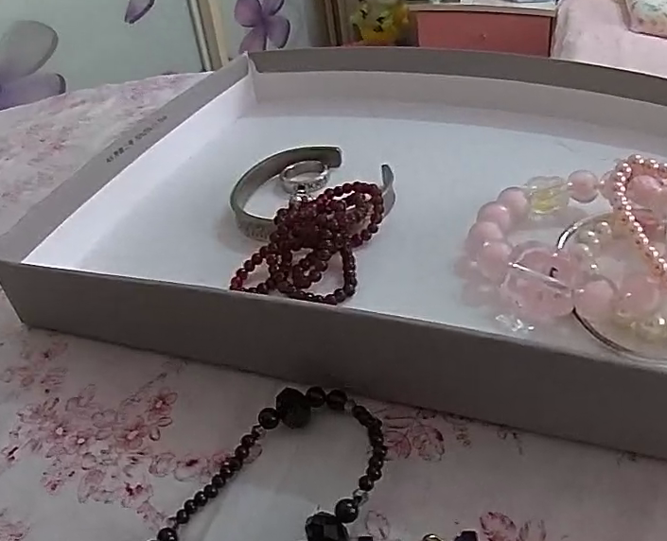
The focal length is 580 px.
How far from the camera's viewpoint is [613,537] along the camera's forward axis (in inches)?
4.35

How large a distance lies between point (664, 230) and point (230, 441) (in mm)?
151

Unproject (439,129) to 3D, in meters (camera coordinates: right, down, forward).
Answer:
(0.050, -0.071, 0.281)

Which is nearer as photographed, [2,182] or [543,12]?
[2,182]

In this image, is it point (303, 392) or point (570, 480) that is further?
point (303, 392)

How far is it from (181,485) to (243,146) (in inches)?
7.82

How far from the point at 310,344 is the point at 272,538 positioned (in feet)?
0.160

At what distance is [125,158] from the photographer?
262 millimetres

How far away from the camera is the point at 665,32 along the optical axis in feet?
4.503

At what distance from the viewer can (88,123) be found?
40.9 centimetres

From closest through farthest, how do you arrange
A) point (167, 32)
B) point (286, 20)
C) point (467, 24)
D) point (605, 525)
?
1. point (605, 525)
2. point (167, 32)
3. point (467, 24)
4. point (286, 20)

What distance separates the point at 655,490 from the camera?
11.8 centimetres

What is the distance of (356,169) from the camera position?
10.15 inches

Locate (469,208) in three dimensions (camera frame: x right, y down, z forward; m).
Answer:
(0.051, -0.025, 0.221)

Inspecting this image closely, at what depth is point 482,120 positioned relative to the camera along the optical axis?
283 millimetres

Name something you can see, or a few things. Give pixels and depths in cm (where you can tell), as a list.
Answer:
- black bead bracelet [268,503]
- grey tray [514,385]: 12.6 cm
- ring [319,178]

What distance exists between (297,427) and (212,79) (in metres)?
0.228

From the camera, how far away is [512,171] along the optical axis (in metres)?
0.241
